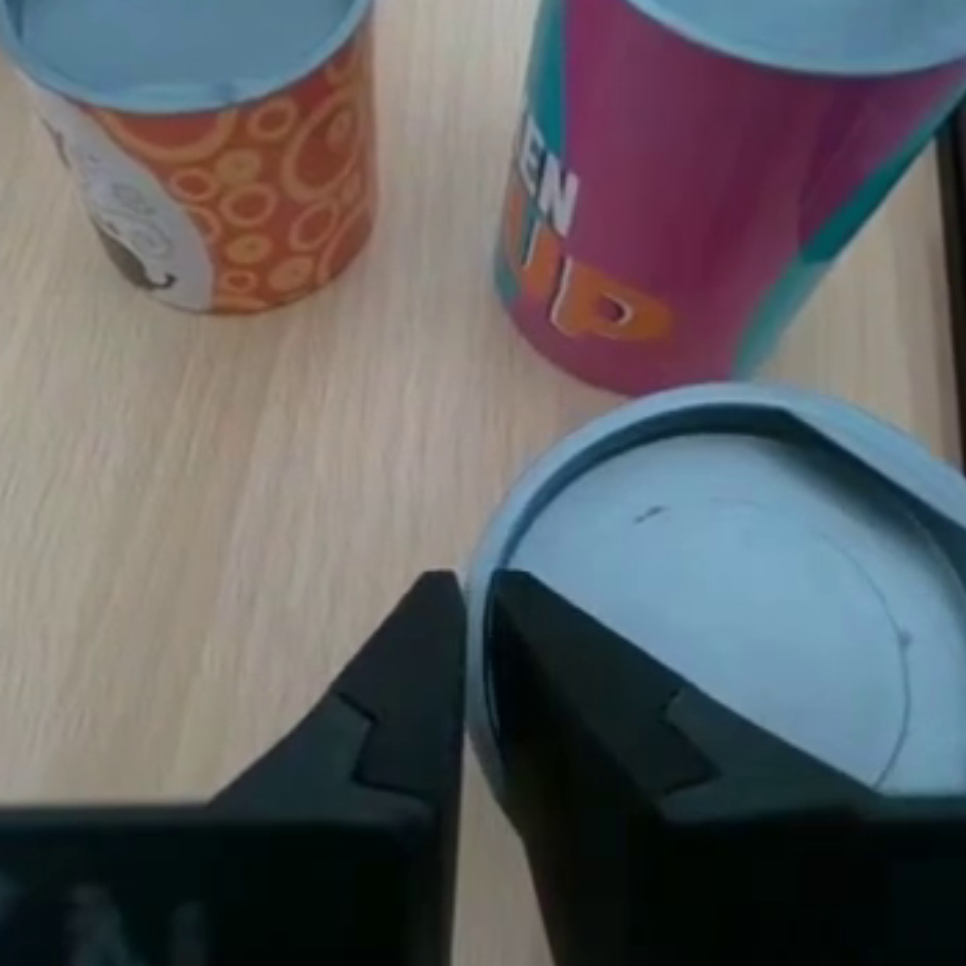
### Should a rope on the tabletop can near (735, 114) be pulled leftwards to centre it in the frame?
yes

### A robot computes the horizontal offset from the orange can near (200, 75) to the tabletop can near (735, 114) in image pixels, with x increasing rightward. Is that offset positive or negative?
positive

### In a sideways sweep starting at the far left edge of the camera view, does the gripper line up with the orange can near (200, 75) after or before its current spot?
before

